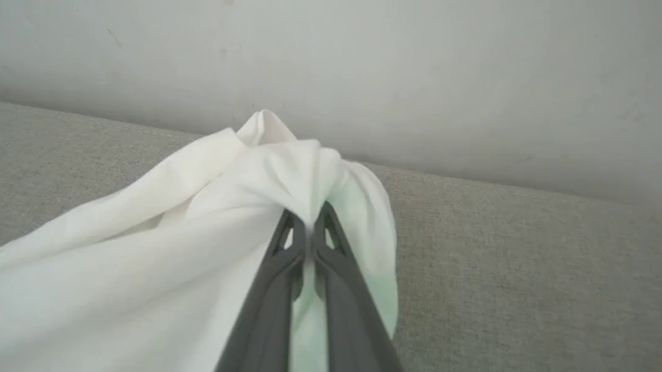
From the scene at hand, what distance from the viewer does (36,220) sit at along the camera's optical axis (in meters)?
0.174

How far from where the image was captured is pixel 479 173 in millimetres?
334

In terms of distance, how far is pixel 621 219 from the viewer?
0.718ft

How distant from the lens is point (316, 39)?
0.217 meters

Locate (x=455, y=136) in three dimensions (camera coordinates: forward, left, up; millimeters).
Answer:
(289, -115, 46)

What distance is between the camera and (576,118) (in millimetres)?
250

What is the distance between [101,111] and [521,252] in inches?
17.00

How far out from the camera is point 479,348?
160 mm

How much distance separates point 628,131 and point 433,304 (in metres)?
0.234

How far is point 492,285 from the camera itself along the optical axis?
0.588ft

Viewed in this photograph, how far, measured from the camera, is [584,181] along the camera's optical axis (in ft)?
1.050

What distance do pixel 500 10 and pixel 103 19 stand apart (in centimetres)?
29.1

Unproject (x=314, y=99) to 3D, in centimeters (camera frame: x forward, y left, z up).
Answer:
(27.1, 1.5, 7.8)

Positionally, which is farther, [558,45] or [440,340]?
[558,45]

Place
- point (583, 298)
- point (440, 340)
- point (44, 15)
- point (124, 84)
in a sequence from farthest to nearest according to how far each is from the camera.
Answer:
point (124, 84) > point (44, 15) > point (583, 298) > point (440, 340)

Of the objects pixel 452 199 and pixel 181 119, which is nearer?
pixel 452 199

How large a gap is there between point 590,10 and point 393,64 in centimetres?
11.8

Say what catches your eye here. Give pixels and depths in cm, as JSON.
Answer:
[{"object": "wall", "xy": [411, 42], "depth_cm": 21.0}]
